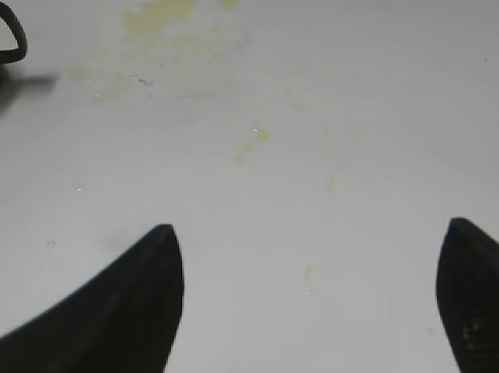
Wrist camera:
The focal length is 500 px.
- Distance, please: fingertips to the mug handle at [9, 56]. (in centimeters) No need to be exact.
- 38cm.
